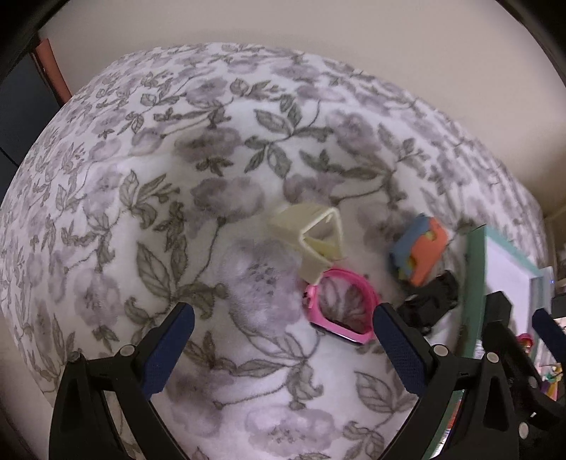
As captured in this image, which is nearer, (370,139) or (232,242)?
(232,242)

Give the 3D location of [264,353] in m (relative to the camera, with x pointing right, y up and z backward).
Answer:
(-0.013, -0.082, -0.147)

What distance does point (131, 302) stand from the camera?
0.490 feet

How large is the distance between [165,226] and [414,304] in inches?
8.52

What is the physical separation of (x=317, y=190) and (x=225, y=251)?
0.097 m

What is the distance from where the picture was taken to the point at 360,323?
0.157 m

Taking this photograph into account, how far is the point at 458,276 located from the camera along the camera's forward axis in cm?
17.3

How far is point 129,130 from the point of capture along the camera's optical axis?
21.0cm

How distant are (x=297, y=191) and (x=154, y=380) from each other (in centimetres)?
17.4

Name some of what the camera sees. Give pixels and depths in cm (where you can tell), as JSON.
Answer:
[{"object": "teal tray", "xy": [476, 283]}, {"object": "black toy car", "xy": [432, 301], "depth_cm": 14.0}, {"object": "floral blanket", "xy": [177, 177], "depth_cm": 18.8}]

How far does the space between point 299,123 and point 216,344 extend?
23.3 cm

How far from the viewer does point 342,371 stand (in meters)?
0.144

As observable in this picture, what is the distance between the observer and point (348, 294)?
0.164m

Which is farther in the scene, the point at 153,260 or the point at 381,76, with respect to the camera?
the point at 381,76

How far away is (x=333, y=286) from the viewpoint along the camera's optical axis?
165 mm

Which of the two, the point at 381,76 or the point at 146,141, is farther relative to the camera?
the point at 381,76

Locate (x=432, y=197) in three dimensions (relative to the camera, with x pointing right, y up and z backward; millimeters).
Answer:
(170, 51, -200)

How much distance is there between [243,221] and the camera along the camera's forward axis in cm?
17.8
